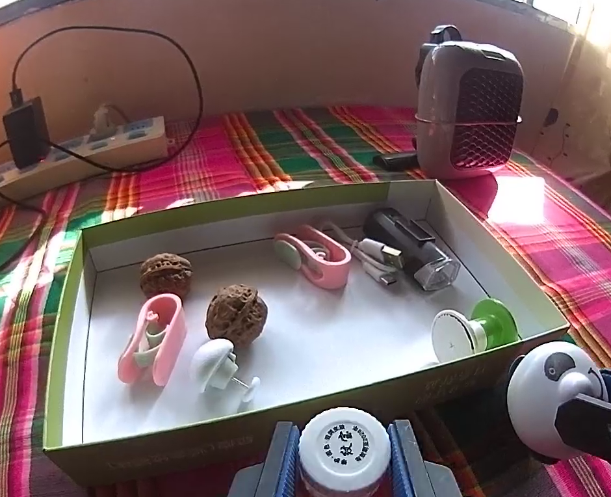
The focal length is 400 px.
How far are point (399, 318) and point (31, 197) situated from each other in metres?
0.374

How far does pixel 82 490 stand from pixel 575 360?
0.680ft

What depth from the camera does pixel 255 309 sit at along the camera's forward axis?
0.186m

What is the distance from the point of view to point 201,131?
17.78 inches

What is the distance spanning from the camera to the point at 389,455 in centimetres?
9.7

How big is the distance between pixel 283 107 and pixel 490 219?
32.9cm

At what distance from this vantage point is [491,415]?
0.163 metres

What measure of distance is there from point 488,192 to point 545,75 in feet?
1.450

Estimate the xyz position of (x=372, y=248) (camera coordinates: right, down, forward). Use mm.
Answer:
(40, -1, 236)

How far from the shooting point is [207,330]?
0.598 ft

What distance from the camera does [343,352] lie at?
0.631 ft

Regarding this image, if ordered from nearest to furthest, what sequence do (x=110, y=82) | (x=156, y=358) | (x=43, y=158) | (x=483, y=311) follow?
(x=156, y=358), (x=483, y=311), (x=43, y=158), (x=110, y=82)

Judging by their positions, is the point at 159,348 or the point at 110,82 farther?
the point at 110,82

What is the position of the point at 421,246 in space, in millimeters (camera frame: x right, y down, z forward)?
(68, -3, 231)

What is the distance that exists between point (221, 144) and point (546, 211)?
334mm

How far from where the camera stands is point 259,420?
0.130 m

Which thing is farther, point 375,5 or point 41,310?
point 375,5

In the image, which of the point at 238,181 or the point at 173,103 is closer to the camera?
the point at 238,181

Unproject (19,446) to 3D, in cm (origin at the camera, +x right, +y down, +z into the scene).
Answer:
(-14.4, 8.5, 14.1)

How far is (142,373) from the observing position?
6.94 inches

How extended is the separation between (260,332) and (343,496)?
10.3 centimetres

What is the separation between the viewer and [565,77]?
1.946 ft

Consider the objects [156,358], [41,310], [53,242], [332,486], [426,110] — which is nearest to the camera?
[332,486]
